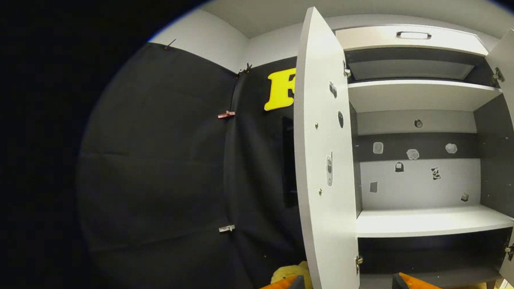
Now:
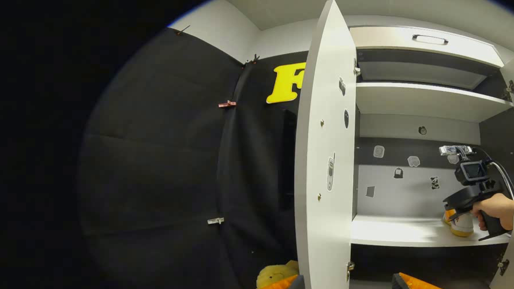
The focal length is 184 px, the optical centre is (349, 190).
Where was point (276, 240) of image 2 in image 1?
[287, 242]
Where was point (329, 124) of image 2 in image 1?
[323, 126]
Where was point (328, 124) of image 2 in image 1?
[323, 126]
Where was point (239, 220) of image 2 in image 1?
[249, 226]
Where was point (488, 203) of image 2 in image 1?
moved
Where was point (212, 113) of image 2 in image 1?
[213, 125]
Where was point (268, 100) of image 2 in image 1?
[266, 107]
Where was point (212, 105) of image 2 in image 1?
[212, 116]
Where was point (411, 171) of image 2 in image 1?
[411, 163]
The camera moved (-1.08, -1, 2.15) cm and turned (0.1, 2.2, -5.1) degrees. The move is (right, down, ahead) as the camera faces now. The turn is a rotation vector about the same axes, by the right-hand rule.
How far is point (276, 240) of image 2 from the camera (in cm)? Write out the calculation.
Same point in image 1: (287, 242)
Lens distortion: too large to triangulate
Estimated depth ≈ 91.9 cm
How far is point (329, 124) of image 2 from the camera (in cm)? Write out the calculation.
Same point in image 1: (323, 126)
Lens distortion: too large to triangulate
Estimated depth ≈ 25.0 cm
